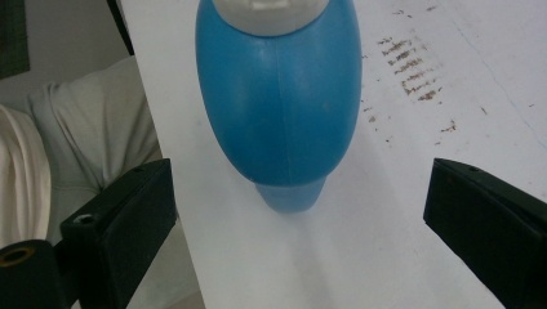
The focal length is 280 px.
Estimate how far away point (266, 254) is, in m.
0.222
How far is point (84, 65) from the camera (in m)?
1.062
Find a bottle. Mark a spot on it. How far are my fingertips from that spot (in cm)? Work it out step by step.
Where the fingertips would meet: at (294, 175), depth ≈ 11.2 cm
Bottle: at (280, 97), depth ≈ 7.6 cm
Ahead = object depth - fingertip depth = 7.6 - 11.2 = -3.6 cm
Right of the fingertips ≈ -0.7 cm
Down from the fingertips ≈ -2.4 cm
Distance = sqrt(ahead^2 + right^2 + down^2) = sqrt((-3.6)^2 + (-0.7)^2 + (-2.4)^2) = 4.4 cm
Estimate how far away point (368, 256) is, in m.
0.215
